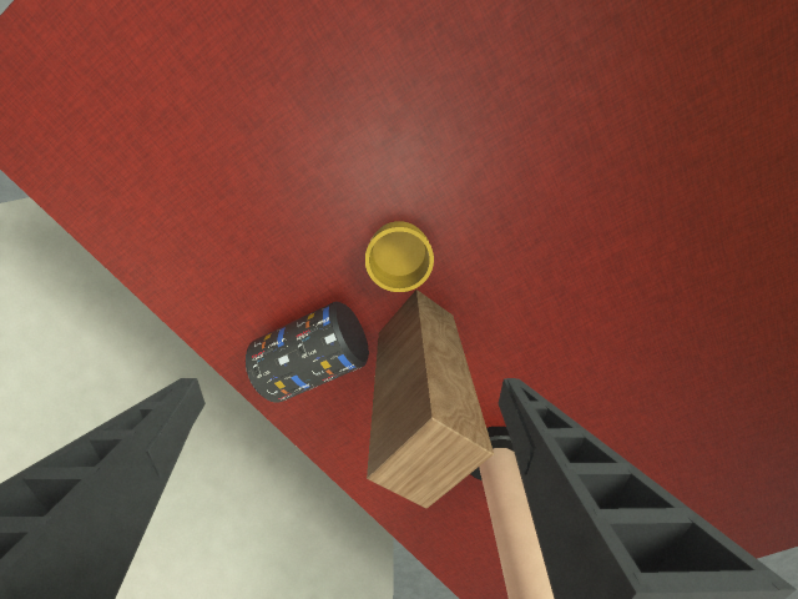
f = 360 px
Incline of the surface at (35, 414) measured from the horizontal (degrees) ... 90
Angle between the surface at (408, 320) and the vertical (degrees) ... 0
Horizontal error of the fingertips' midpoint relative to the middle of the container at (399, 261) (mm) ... 44
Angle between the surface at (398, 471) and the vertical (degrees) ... 90
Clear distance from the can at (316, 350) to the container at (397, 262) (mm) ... 46
